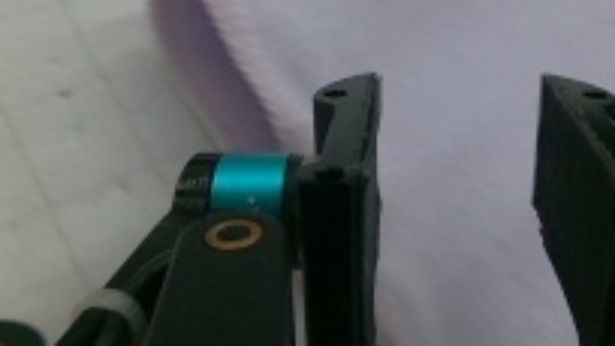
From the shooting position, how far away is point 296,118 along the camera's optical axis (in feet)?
0.392

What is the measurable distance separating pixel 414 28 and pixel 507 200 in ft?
0.178

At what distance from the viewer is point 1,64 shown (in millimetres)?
143

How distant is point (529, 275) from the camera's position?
11.8 centimetres

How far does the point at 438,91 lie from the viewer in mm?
152

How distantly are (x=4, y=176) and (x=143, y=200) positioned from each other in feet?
0.083

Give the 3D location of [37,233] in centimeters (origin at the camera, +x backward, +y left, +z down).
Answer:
(-12.6, 4.8, 1.0)

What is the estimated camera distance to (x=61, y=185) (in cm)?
13.2

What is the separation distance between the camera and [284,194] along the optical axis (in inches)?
3.23

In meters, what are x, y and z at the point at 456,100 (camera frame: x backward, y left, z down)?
(-0.151, -0.035, -0.017)

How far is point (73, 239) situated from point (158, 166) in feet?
0.068

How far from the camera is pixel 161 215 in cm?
13.2

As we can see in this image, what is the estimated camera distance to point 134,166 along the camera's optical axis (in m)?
0.136

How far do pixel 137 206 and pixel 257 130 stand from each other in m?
0.030

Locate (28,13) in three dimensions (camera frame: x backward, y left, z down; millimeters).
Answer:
(-151, 61, -36)

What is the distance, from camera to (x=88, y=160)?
0.135 meters

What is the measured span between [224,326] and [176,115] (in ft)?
0.269
